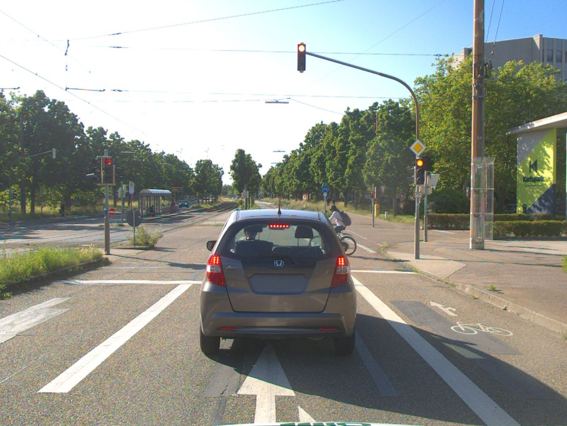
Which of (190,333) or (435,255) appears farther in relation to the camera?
(435,255)

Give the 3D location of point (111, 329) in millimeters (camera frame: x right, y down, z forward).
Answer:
(-2212, 1424, 7414)

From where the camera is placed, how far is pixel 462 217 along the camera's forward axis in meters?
43.4

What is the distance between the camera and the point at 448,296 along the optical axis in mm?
10714

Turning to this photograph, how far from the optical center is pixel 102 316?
8.16 m

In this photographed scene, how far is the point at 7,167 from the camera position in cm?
5626

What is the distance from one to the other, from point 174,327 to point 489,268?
1046 centimetres

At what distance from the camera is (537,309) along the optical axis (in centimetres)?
865

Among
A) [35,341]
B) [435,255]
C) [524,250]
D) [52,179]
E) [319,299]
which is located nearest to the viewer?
[319,299]

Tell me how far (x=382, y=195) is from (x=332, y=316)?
5005 centimetres

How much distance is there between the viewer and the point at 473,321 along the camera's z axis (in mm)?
8282

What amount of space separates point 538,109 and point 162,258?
148 ft

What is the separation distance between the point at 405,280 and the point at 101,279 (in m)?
6.85

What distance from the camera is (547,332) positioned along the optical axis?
24.7 feet

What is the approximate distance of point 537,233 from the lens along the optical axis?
31639 millimetres

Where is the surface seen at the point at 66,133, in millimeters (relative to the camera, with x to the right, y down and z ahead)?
(-24973, -8691, 66466)

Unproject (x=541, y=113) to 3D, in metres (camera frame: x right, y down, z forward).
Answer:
(24.60, -8.99, 53.97)

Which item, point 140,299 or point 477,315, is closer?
point 477,315

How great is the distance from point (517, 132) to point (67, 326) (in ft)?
170

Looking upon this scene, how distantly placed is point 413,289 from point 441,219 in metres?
33.4

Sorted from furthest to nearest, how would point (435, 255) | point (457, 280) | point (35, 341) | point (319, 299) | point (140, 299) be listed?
point (435, 255) > point (457, 280) > point (140, 299) > point (35, 341) > point (319, 299)

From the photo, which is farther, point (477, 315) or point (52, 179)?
point (52, 179)

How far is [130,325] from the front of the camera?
7.58 meters
